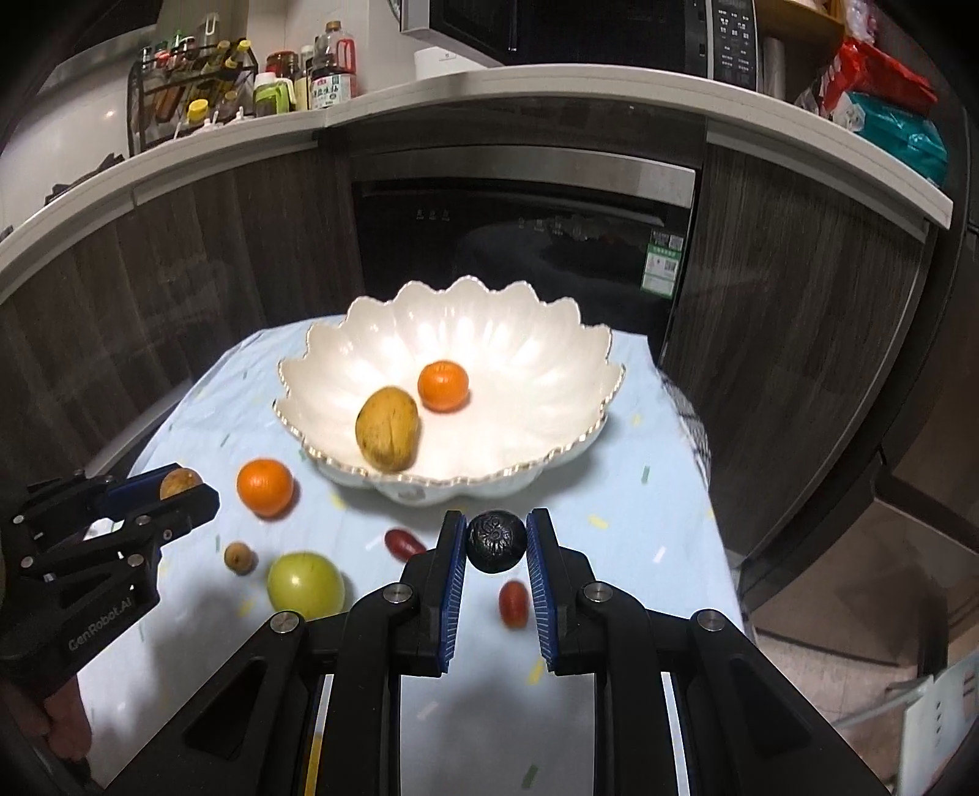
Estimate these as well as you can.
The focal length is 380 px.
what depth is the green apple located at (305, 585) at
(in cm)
~17.3 cm
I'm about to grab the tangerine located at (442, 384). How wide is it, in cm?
~4.4 cm
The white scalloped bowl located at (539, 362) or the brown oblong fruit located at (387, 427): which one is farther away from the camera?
The white scalloped bowl
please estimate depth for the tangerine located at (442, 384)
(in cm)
~31.3 cm
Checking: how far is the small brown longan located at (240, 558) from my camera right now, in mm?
~207 mm
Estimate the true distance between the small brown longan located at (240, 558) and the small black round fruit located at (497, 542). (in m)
~0.208 m
